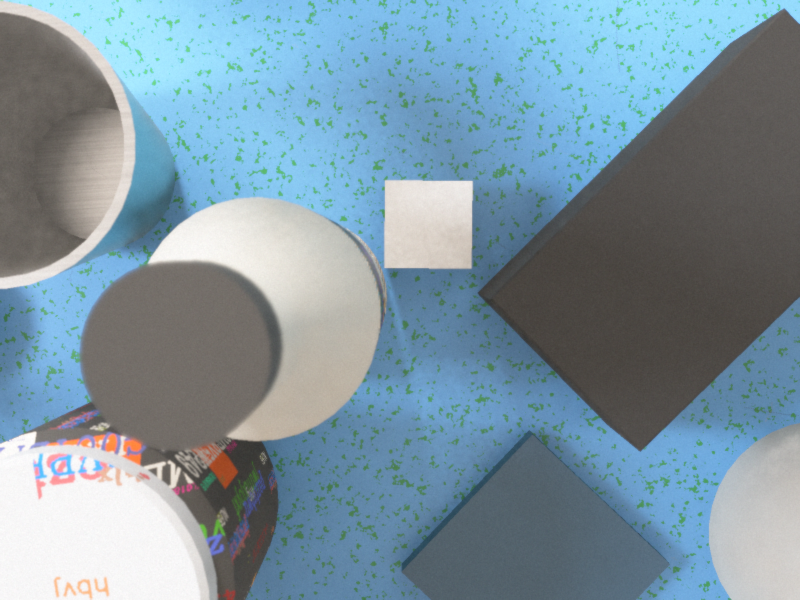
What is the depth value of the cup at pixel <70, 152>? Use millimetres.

389

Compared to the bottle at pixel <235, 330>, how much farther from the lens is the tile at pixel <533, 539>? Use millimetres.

225

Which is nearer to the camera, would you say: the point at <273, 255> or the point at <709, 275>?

point at <273, 255>

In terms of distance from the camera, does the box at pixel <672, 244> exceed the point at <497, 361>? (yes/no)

No

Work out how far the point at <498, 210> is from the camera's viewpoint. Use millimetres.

394

